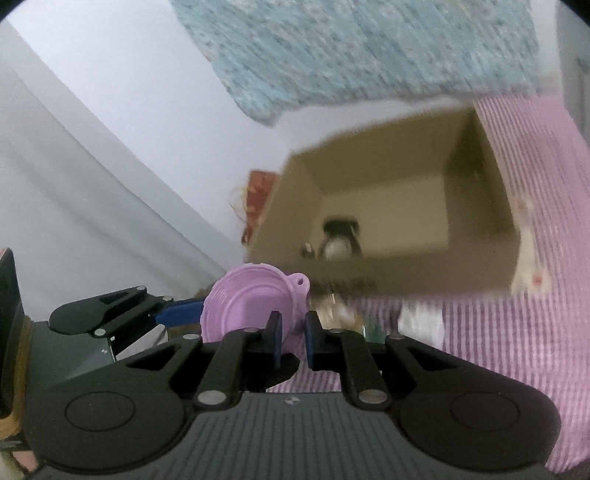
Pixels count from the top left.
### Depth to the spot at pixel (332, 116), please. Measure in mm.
1054 millimeters.

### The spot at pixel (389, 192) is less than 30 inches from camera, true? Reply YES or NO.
YES.

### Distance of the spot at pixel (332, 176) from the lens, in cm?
47.8 centimeters.

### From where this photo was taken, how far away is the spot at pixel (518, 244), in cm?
21.0 centimeters.

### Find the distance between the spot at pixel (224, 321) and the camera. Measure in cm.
14.7 centimeters.

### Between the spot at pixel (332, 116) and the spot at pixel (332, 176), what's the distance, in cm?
72.7 centimeters.

